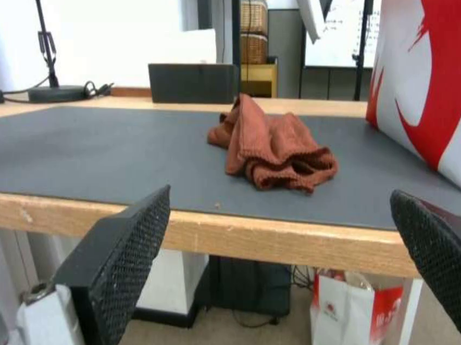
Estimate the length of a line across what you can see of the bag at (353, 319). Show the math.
True size ~ 27.5 cm
Edge pixels: (310, 313), (389, 325)
Size in pixels = sqrt((389 - 310)**2 + (325 - 313)**2) = 80 px
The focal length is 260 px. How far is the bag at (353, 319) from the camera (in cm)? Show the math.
Distance = focal length * true size / size in pixels = 260 * 27.5 / 80 = 89.4 cm
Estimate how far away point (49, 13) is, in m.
0.894
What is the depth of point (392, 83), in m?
0.382
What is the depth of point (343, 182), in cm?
26.5
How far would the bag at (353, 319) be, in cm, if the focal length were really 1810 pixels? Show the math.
Distance = focal length * true size / size in pixels = 1810 * 27.5 / 80 = 622.2 cm
